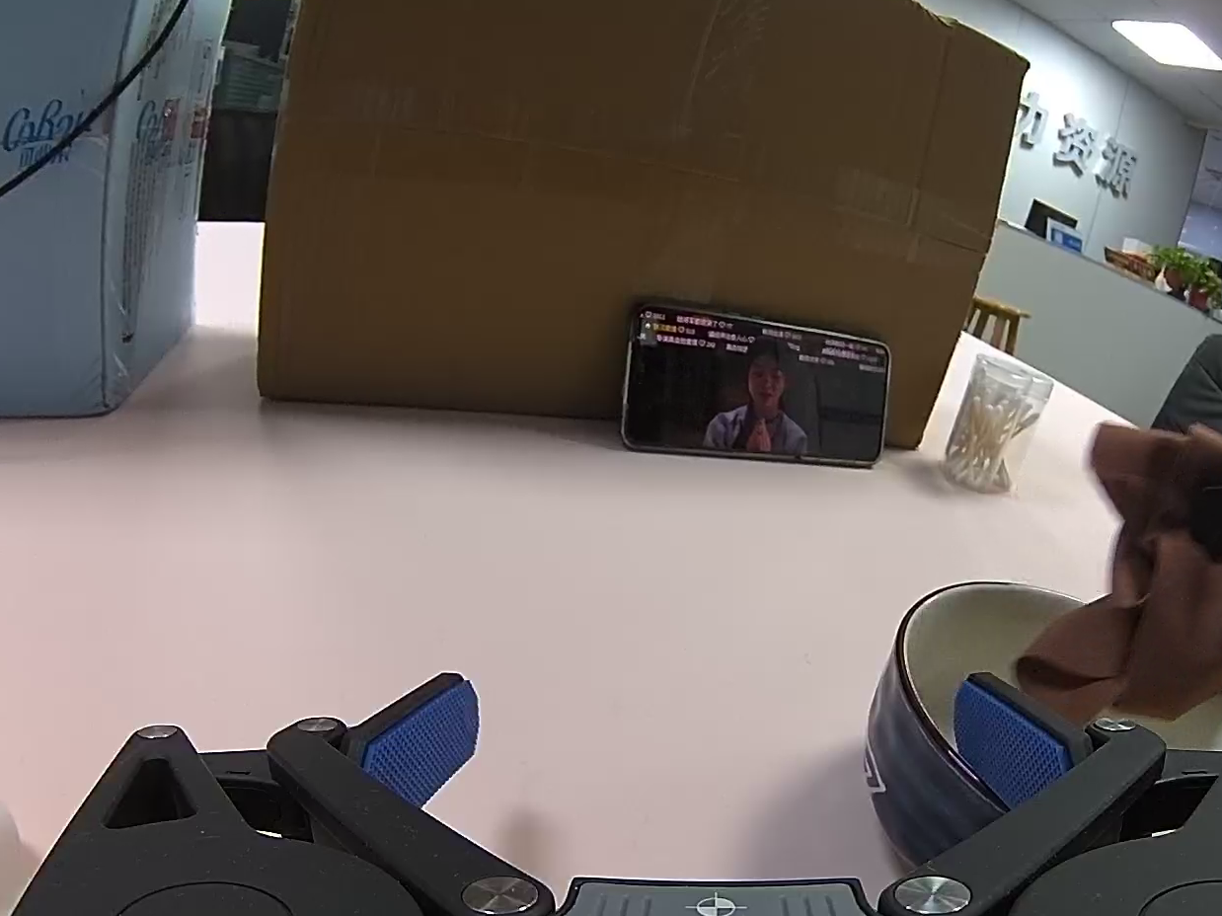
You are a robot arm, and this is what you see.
Operator: If your backpack had only a little room left, which would be easier to squeeze in: the box @ (556, 107) or the phone @ (709, 383)?
Robot: The phone
Operator: If the box @ (556, 107) were laid flat and centered on top of the phone @ (709, 383), would it overhang the edges?
Robot: Yes
